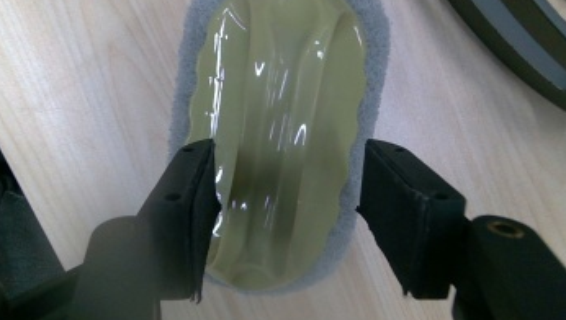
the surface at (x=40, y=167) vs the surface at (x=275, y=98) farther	the surface at (x=40, y=167)
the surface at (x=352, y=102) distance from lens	10.8 centimetres
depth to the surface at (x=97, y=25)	14.8 centimetres
